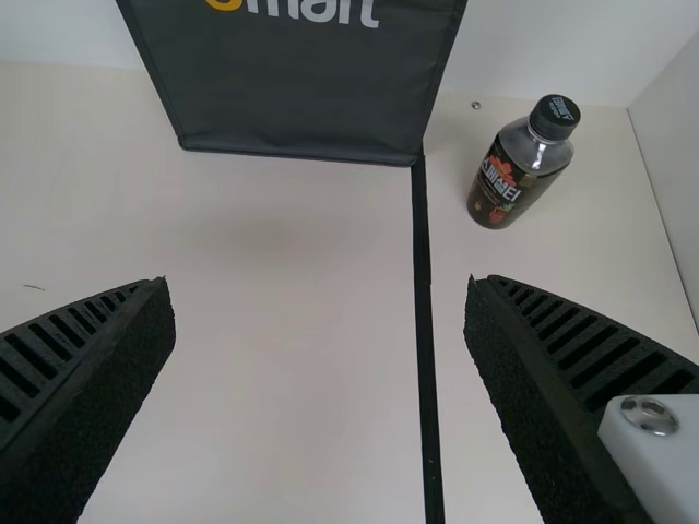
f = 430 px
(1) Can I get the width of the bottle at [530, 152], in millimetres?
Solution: 70 millimetres
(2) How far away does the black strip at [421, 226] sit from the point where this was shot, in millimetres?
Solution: 502 millimetres
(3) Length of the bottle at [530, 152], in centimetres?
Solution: 16.3 centimetres
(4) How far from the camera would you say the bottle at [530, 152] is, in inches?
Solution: 15.6 inches
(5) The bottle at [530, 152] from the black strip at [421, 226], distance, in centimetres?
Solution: 14.9 centimetres
